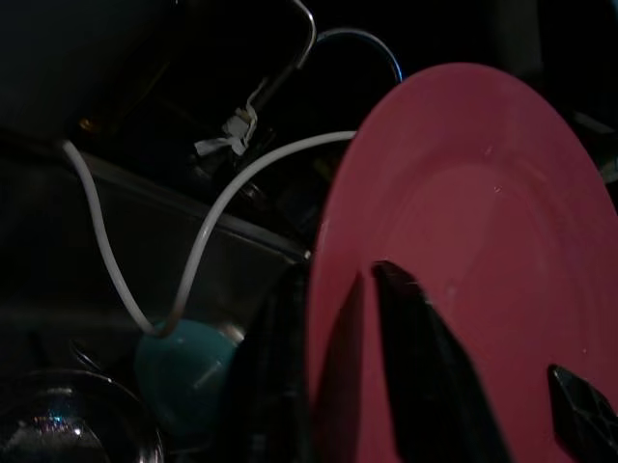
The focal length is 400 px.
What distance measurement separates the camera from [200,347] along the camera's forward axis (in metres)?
0.582

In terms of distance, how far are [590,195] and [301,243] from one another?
534 millimetres

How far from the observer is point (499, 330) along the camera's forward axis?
148mm

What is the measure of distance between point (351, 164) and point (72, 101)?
320mm

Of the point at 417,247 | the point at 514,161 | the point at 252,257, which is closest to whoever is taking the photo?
the point at 417,247

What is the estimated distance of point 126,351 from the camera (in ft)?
1.617

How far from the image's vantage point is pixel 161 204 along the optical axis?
0.463 meters

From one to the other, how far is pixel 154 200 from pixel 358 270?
0.406 m

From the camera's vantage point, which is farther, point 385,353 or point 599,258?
point 599,258

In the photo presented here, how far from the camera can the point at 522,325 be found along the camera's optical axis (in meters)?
0.158

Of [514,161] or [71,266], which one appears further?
[71,266]

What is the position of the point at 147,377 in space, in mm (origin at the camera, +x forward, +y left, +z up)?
(489, 206, -191)

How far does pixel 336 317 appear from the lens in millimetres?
93

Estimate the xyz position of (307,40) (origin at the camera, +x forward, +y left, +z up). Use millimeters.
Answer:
(344, 3, 162)

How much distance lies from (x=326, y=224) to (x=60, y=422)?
43.0cm

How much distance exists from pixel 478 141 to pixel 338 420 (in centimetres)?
11.5

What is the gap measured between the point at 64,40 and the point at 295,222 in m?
0.457

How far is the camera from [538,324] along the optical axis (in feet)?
0.537

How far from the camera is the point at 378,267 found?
0.344ft

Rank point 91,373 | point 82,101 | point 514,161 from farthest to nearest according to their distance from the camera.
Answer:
point 91,373 > point 82,101 > point 514,161

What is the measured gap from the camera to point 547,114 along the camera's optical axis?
171mm

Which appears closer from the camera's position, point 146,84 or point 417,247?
point 417,247

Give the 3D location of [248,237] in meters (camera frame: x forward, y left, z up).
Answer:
(0.581, 0.093, -0.017)
